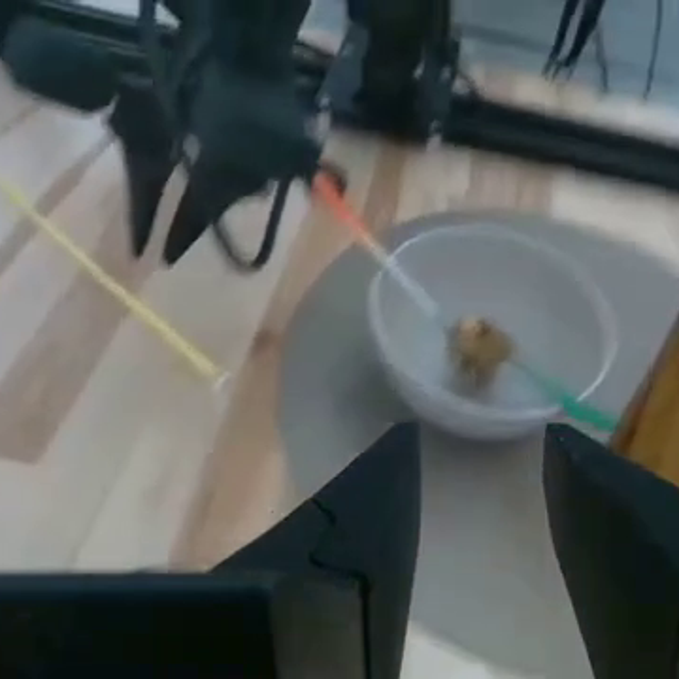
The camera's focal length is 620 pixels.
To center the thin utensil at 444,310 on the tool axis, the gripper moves 2 mm right and 78 mm down.
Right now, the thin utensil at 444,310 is 332 mm from the gripper tips.
